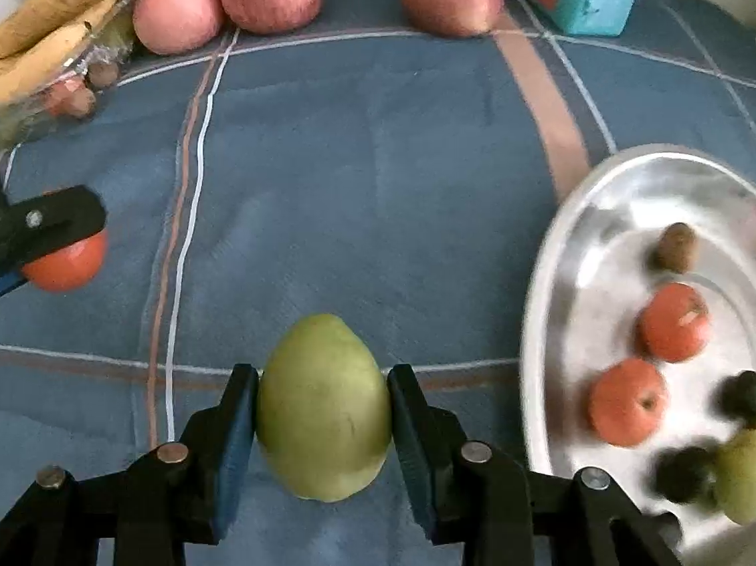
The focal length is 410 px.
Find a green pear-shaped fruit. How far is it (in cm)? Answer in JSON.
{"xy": [322, 397], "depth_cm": 9.3}
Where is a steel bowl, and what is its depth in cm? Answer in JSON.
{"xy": [593, 277], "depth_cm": 15.8}
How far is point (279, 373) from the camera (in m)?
0.100
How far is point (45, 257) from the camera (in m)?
0.109
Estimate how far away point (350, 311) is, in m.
0.174
